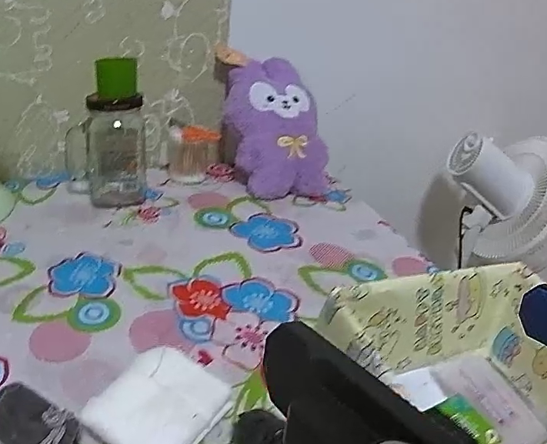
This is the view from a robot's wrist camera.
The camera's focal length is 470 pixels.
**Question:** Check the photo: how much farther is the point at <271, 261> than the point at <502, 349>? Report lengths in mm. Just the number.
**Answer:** 141

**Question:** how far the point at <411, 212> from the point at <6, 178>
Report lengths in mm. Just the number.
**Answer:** 779

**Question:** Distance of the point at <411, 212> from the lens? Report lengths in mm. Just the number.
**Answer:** 982

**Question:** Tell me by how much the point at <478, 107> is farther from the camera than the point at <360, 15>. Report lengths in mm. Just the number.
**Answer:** 181

